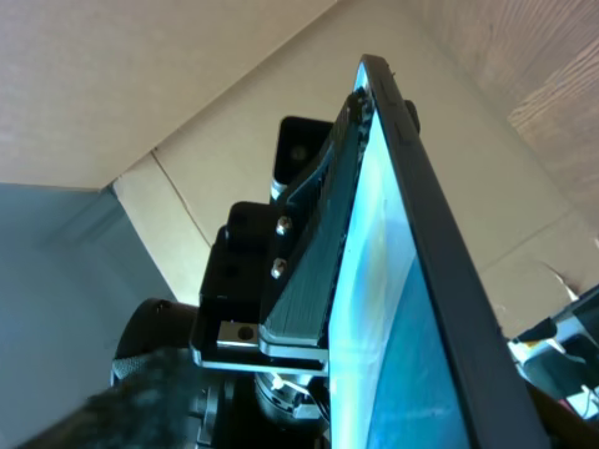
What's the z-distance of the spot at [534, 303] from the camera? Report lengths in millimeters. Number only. 920
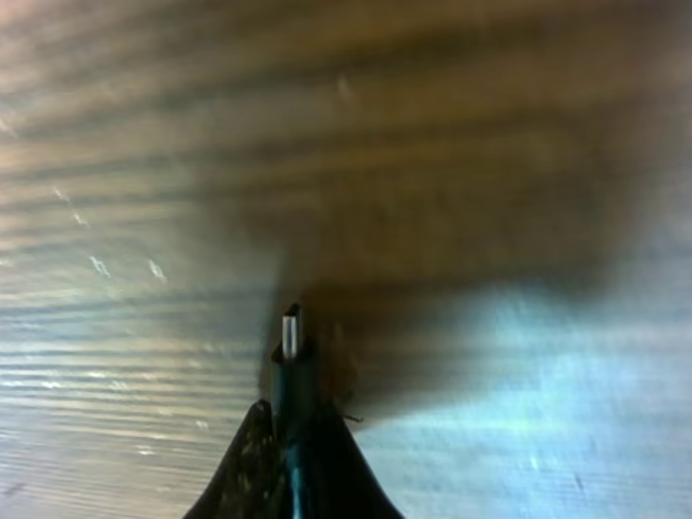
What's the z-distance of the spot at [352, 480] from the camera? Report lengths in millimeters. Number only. 63
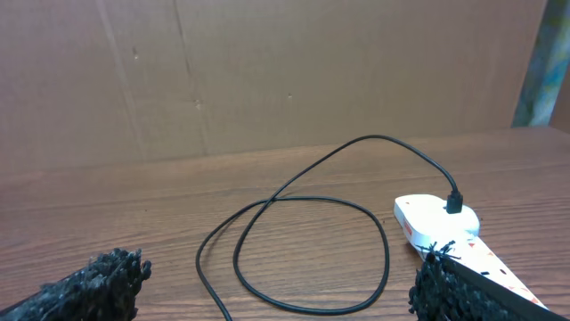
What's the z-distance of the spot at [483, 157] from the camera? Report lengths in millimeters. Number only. 512
